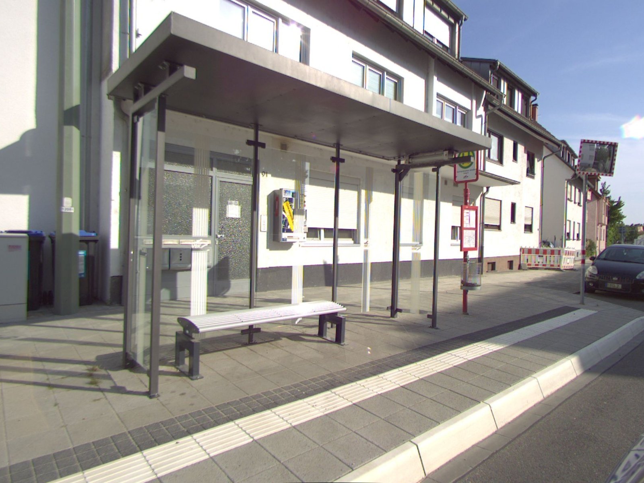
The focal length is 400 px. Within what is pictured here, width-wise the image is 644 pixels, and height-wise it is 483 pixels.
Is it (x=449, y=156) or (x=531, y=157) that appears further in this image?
(x=531, y=157)

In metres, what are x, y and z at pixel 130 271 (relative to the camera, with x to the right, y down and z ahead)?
(-2.86, 0.43, 6.05)

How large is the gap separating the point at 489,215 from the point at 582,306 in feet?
29.3

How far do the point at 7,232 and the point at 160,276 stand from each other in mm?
3701

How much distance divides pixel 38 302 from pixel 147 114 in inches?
144

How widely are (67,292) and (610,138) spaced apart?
10.5m

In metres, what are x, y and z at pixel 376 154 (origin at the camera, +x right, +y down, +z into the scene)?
(0.83, -1.26, 5.99)

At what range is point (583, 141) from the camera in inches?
332

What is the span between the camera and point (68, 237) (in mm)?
5387

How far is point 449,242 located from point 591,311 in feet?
132

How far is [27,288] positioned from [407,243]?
28.5 feet

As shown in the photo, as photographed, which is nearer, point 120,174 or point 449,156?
point 449,156

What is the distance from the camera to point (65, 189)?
5.33 meters

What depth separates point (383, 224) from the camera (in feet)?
34.9

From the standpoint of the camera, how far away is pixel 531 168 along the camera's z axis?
20.1 m

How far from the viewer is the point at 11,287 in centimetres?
501

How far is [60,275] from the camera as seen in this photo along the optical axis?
17.6ft

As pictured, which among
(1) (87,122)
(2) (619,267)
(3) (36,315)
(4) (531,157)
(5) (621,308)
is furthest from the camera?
(4) (531,157)

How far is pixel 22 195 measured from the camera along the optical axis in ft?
20.1

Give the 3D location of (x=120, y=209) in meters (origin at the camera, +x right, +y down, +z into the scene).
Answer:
(-3.03, -0.47, 6.08)

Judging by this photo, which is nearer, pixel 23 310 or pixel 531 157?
pixel 23 310

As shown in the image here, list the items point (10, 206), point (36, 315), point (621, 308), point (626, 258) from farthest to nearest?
1. point (626, 258)
2. point (621, 308)
3. point (10, 206)
4. point (36, 315)

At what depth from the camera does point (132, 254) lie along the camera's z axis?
6.12 meters
